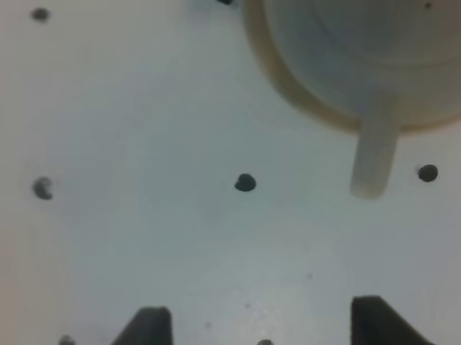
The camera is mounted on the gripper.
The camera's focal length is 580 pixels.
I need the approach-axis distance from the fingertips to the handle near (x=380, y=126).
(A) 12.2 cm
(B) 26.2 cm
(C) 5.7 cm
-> (C)
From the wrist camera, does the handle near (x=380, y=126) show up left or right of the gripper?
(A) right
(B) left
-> (A)
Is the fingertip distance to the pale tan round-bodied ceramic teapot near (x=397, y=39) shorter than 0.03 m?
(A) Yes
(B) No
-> (B)
